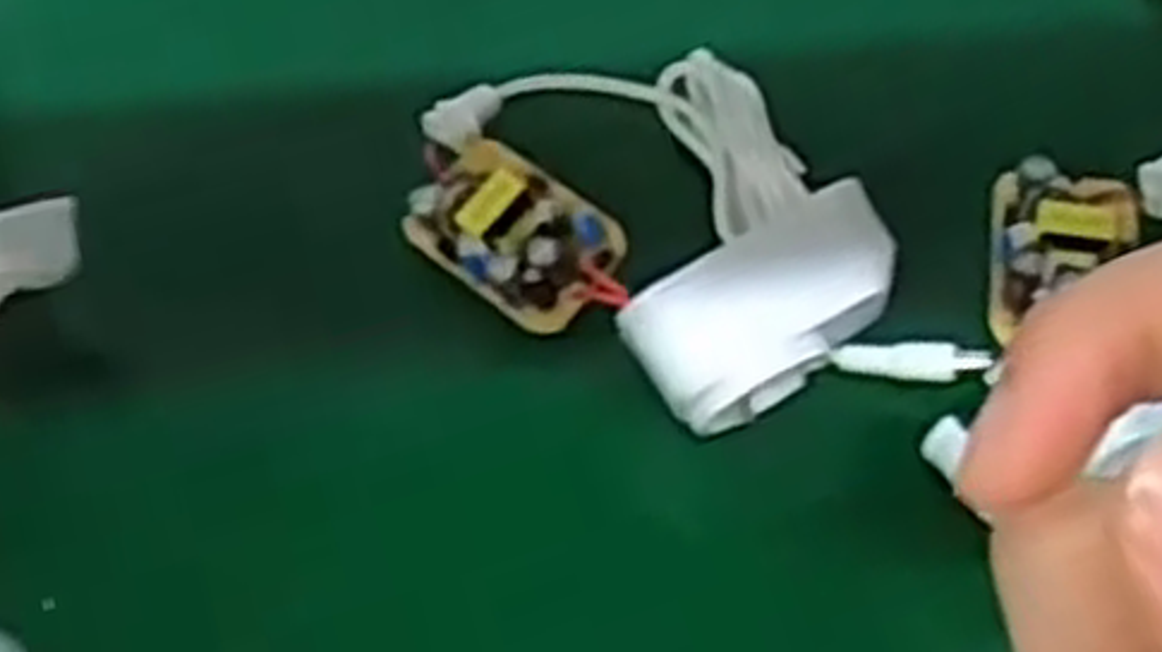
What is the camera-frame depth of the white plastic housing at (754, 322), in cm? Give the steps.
Edge pixels: (651, 381), (893, 238)
Actual span across the line of sight ≈ 7.1 cm
Span in pixels = √((893 − 651)² + (381 − 238)²) = 281 px
Focal length ≈ 1690 px
Depth = focal length × actual span ÷ span in pixels = 1690 × 7.1 ÷ 281 = 42.7 cm
